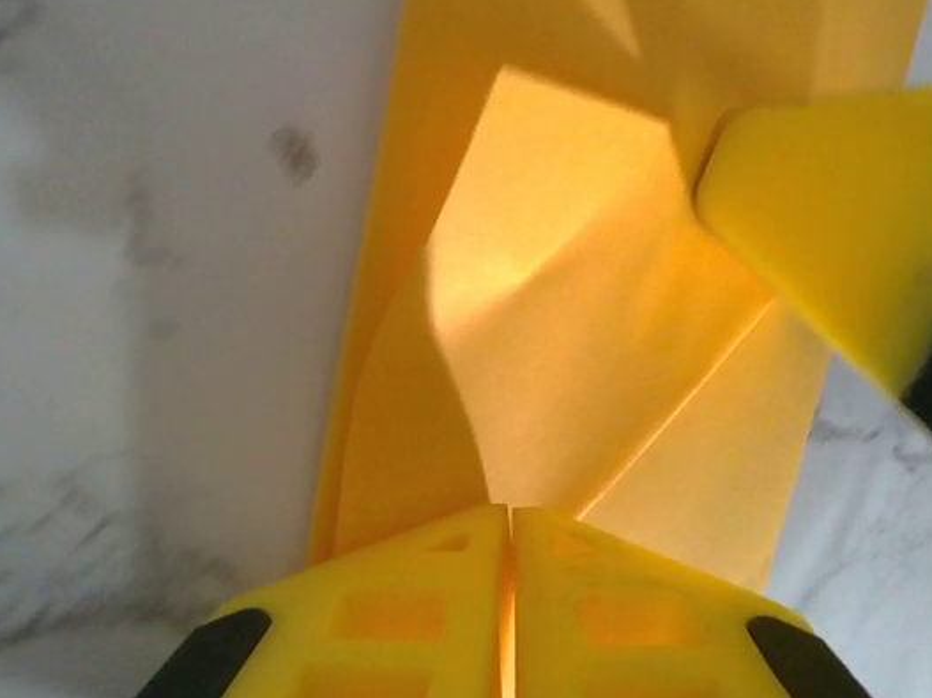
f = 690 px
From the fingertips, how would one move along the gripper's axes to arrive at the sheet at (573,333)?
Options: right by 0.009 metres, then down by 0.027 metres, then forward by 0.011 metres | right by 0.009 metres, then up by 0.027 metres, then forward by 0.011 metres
right by 0.009 metres, then up by 0.027 metres, then forward by 0.011 metres
